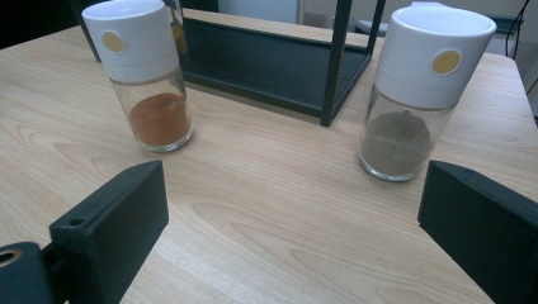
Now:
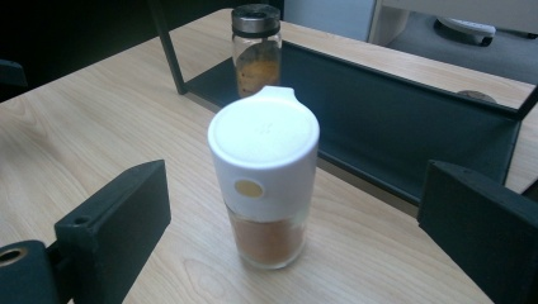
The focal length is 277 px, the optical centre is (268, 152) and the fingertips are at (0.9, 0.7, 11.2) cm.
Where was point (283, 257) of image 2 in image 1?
[172, 137]
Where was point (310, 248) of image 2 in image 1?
[198, 139]
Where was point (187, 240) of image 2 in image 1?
[96, 147]
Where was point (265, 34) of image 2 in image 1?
out of view
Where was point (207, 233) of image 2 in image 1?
[114, 141]
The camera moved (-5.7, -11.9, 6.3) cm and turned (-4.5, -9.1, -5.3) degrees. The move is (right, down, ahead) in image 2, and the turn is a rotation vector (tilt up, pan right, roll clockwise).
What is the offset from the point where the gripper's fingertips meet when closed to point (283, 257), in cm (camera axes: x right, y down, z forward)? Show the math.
In image 1: (172, 137)
Lens distortion: small
Corrected for the turn = (172, 137) rotated by (4.5, 9.1, 5.3) degrees = (221, 110)
Disparity in y = 110 - 257 = -147 px
Pixels from centre = 110 - 152 = -42 px
Depth = (focal length × move down - pixels from centre × move ahead) / disparity = (277 × (-11.9) - (-42) × 6.3) / (-147) = (-3296.3 - (-264.6)) / (-147) = -3031.7 / (-147) = 20.6 cm
Right of the camera = (x - centre x) × depth / focal length = (283 - 268) × 20.6 / 277 = 1.1 cm
Down from the camera = (y - centre y) × depth / focal length = (257 - 152) × 20.6 / 277 = 7.8 cm
From the fingertips = (right, down, depth) - fingertips = (1.1, 7.8, 20.6) - (0.9, 0.7, 11.2) = (0.2, 7.1, 9.4) cm
Between the fingers? no
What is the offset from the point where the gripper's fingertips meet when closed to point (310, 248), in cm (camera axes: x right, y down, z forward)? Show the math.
In image 1: (198, 139)
Lens distortion: small
Corrected for the turn = (198, 139) rotated by (4.5, 9.1, 5.3) degrees = (245, 113)
Disparity in y = 113 - 248 = -135 px
Pixels from centre = 113 - 152 = -39 px
Depth = (focal length × move down - pixels from centre × move ahead) / disparity = (277 × (-11.9) - (-39) × 6.3) / (-135) = (-3296.3 - (-245.7)) / (-135) = -3050.6 / (-135) = 22.6 cm
Right of the camera = (x - centre x) × depth / focal length = (310 - 268) × 22.6 / 277 = 3.4 cm
Down from the camera = (y - centre y) × depth / focal length = (248 - 152) × 22.6 / 277 = 7.8 cm
From the fingertips = (right, down, depth) - fingertips = (3.4, 7.8, 22.6) - (0.9, 0.7, 11.2) = (2.5, 7.1, 11.4) cm
Between the fingers? no
